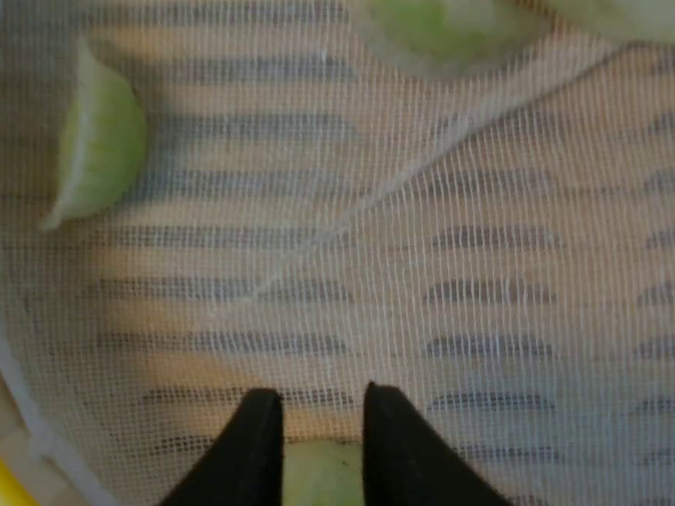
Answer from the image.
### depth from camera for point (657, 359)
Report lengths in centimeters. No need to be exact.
17 centimeters

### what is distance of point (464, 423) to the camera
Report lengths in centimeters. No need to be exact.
17 centimeters

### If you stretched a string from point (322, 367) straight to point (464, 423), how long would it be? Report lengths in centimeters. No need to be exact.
4 centimeters

